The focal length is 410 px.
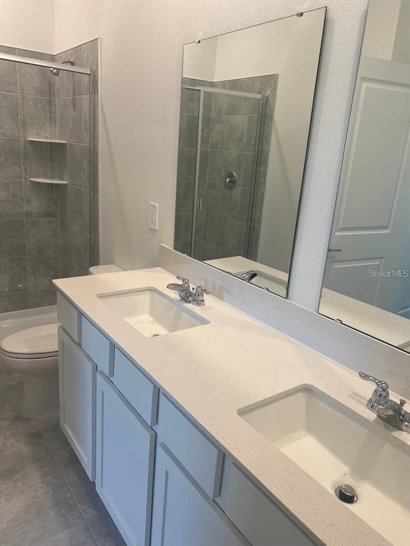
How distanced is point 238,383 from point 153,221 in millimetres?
1254

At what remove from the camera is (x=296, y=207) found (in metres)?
1.37

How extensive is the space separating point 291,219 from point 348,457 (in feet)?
2.45

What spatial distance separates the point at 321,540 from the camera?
693mm

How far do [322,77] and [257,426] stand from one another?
3.37 feet

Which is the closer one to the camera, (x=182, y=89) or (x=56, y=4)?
(x=182, y=89)

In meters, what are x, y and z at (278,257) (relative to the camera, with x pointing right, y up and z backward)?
(0.27, 0.06, -1.48)

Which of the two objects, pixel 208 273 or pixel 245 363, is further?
pixel 208 273

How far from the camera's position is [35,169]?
3041mm

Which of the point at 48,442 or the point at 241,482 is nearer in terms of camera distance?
the point at 241,482

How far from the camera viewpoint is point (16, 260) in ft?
10.2

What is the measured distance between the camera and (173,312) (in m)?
1.73

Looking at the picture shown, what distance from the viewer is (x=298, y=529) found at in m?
0.76

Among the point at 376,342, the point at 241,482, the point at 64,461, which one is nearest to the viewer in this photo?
the point at 241,482

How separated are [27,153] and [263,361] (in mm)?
2531

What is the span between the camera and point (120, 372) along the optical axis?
1.36 meters

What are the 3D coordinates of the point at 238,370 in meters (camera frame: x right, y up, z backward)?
(0.10, -0.28, -1.19)

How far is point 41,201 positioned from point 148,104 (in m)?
1.45

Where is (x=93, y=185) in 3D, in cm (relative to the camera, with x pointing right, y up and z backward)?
(-73, 57, -267)

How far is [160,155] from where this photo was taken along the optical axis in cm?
205

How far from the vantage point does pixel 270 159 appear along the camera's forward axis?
147 centimetres

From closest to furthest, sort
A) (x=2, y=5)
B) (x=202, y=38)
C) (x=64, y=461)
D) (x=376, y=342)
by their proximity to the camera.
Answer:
1. (x=376, y=342)
2. (x=202, y=38)
3. (x=64, y=461)
4. (x=2, y=5)

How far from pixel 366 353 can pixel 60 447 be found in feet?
5.40
